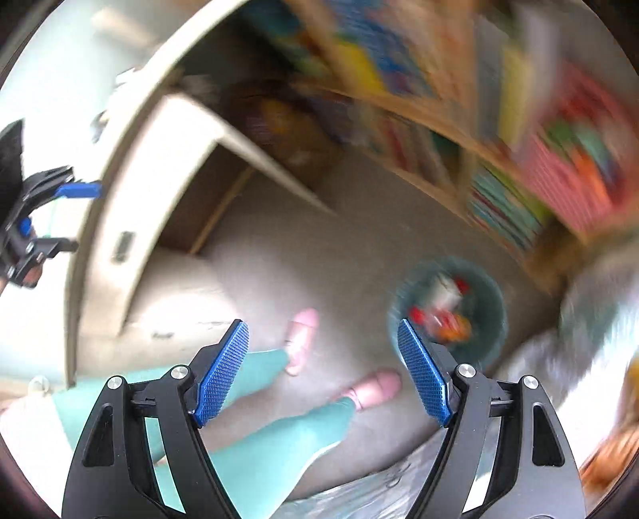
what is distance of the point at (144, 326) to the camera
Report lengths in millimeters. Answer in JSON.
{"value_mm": 580}

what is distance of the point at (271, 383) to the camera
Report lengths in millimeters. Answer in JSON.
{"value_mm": 837}

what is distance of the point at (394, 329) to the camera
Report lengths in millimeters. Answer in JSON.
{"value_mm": 455}

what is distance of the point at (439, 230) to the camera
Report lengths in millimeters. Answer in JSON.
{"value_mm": 687}

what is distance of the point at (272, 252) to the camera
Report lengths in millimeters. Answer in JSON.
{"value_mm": 962}

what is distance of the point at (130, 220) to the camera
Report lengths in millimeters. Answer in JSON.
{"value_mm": 347}

